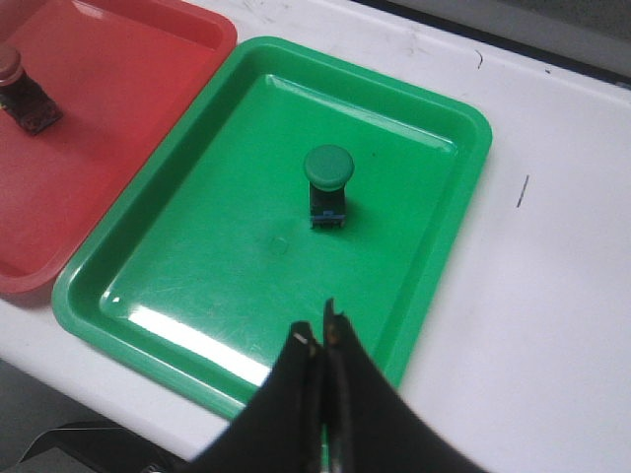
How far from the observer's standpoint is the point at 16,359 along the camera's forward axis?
1.198ft

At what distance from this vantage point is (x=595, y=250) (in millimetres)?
418

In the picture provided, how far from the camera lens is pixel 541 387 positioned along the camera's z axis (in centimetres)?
36.5

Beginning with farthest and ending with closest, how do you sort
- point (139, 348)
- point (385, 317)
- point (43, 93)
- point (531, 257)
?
point (43, 93) > point (531, 257) > point (385, 317) > point (139, 348)

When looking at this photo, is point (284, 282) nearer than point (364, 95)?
Yes

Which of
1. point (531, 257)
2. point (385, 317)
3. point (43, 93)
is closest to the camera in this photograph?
point (385, 317)

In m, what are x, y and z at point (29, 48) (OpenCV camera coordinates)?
(-0.295, -0.183, 0.509)

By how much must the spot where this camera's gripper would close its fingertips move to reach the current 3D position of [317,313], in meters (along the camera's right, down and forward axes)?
(0.001, 0.039, 0.271)

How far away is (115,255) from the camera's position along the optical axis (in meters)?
0.394

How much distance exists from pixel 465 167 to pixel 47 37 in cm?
44.8

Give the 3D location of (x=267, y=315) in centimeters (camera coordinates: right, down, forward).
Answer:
(-3.6, 7.2, 38.5)

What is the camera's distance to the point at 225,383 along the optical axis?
0.353 m

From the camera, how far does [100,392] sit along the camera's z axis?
35.5 cm

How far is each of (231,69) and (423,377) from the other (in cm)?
32.5

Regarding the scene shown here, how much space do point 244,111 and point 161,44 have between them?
0.127m

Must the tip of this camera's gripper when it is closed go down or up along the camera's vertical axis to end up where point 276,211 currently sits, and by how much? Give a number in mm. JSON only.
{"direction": "up", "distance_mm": 44}

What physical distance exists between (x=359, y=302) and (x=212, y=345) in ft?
0.394

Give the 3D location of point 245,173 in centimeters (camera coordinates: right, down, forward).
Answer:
(-6.2, -4.7, 44.5)

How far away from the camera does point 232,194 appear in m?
0.435

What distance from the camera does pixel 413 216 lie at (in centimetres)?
42.8

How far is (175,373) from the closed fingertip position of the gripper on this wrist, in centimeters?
25.2

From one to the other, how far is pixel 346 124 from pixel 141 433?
0.317 meters

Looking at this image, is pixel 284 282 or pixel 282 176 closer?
pixel 284 282

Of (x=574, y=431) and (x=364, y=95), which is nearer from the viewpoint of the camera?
(x=574, y=431)

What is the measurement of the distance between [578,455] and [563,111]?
1.041 feet

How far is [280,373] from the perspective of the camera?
0.087m

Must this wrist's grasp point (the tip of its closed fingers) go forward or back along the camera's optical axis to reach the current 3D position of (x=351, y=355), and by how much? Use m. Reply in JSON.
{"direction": "back", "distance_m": 0.024}
